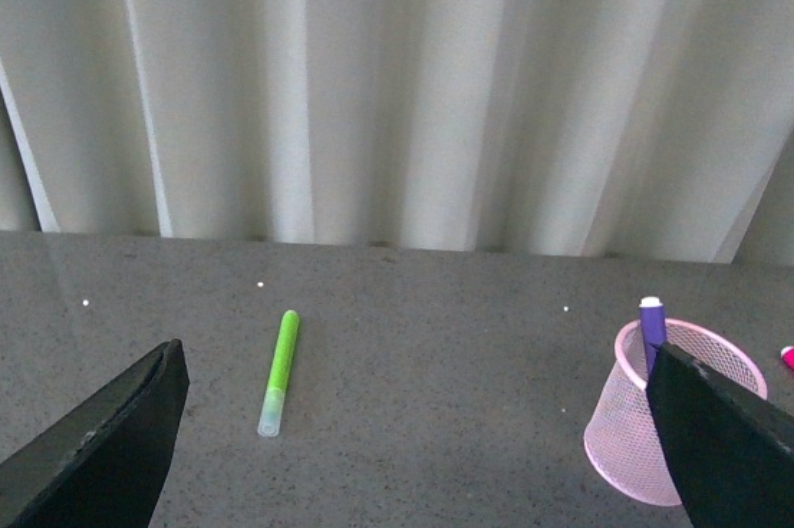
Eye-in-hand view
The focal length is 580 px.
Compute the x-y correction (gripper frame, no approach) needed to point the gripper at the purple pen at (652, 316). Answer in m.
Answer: right 0.19 metres and down 0.16 metres
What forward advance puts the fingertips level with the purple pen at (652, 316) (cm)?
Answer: 23 centimetres
